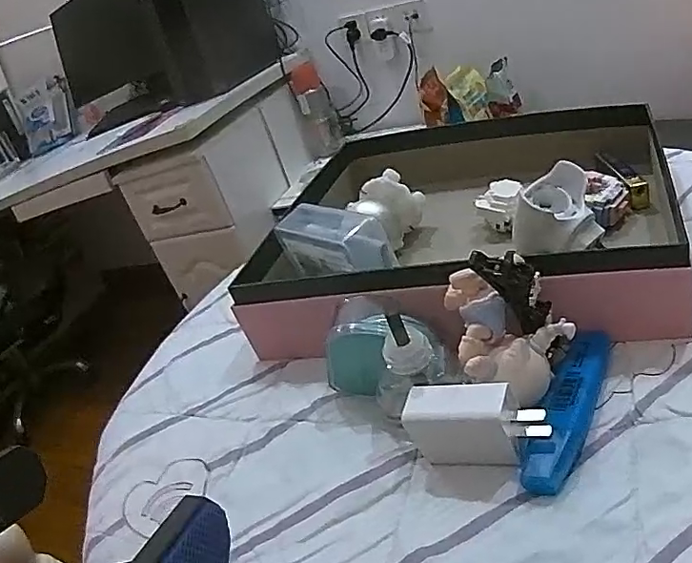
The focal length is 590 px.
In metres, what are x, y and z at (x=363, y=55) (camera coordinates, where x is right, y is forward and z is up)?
(0.027, 1.524, 0.612)

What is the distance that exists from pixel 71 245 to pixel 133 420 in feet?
8.227

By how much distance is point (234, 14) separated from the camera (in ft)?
4.578

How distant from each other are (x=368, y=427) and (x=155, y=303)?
2148 millimetres

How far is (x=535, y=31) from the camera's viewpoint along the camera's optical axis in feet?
4.296

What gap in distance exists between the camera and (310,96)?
5.014 feet

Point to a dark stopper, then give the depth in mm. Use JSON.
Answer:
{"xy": [397, 329], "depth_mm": 282}

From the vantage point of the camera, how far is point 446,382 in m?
0.287

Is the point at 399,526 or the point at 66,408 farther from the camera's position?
the point at 66,408

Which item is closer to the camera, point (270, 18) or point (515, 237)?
point (515, 237)

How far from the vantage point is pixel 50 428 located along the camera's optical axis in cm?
184.7

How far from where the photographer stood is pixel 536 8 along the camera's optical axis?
1.275 m

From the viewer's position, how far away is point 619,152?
45.5cm

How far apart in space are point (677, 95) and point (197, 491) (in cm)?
140.2

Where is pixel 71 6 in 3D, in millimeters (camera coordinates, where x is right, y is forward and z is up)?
(-925, 1611, 885)

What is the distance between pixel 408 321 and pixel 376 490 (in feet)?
0.317

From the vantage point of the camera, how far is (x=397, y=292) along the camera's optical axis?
13.10 inches

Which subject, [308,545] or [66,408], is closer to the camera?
[308,545]
